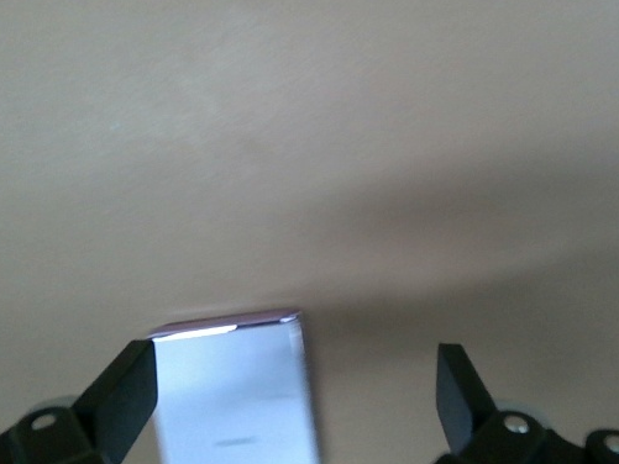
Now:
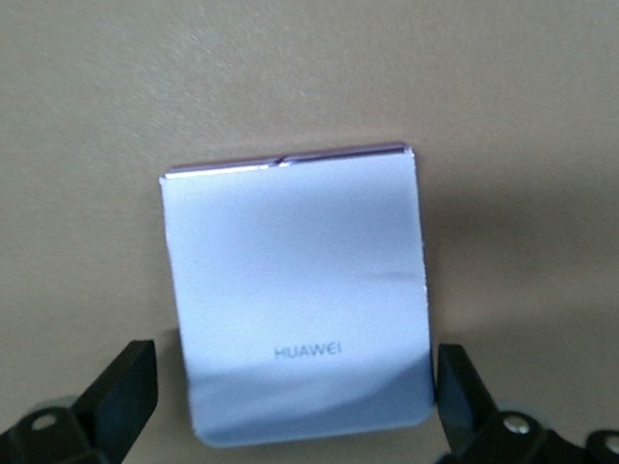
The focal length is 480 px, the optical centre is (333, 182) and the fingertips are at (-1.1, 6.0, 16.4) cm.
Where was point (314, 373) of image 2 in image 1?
[239, 457]
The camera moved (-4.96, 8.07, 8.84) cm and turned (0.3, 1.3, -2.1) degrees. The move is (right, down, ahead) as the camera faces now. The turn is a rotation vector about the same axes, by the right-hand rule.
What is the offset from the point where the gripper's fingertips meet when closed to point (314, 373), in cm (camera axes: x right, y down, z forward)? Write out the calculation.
Same point in image 1: (239, 457)
Lens distortion: small
With the camera's turn undone = (239, 457) rotated by (-0.3, -1.3, 2.1) degrees = (217, 458)
Disparity in x = 217 - 314 = -97 px
Pixels from centre = 217 - 333 = -116 px
Depth = (focal length × move right - pixels from centre × move ahead) / disparity = (480 × (-4.96) - (-116) × 8.84) / (-97) = (-2380.8 - (-1025.44)) / (-97) = -1355.36 / (-97) = 14.0 cm
Right of the camera = (x - centre x) × depth / focal length = (314 - 333) × 14.0 / 480 = -0.6 cm
Down from the camera = (y - centre y) × depth / focal length = (373 - 182) × 14.0 / 480 = 5.6 cm
From the fingertips = (right, down, depth) - fingertips = (-0.6, 5.6, 14.0) - (-1.1, 6.0, 16.4) = (0.5, -0.4, -2.4) cm
Between the fingers? yes
